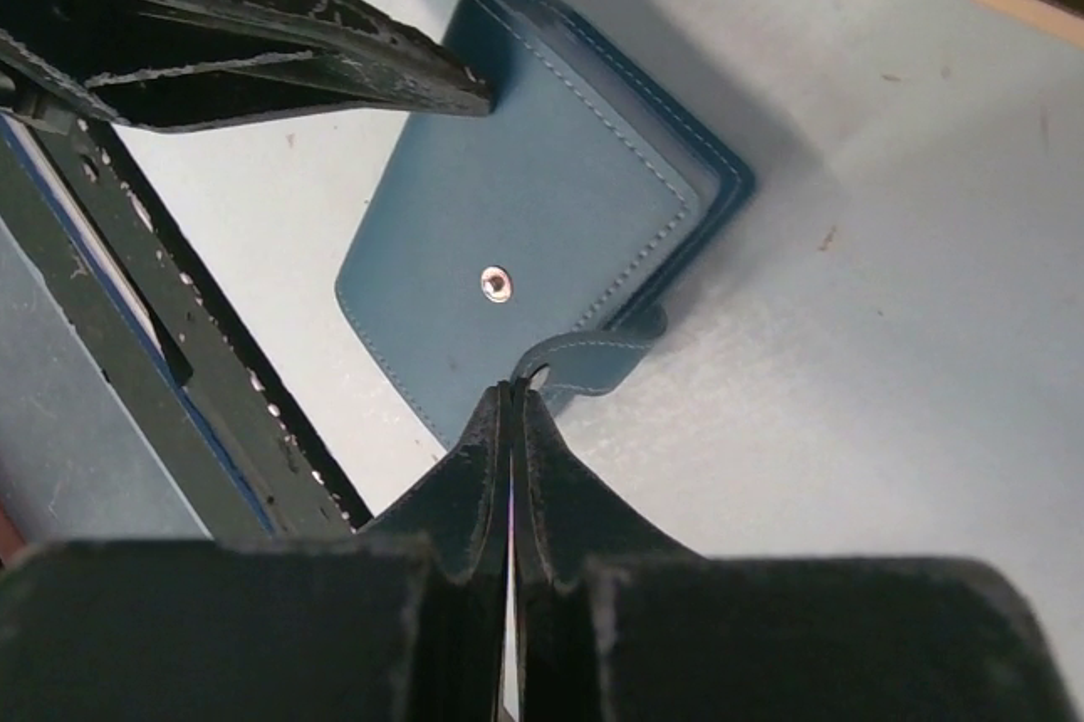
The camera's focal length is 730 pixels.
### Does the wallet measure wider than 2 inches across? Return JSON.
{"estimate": true}

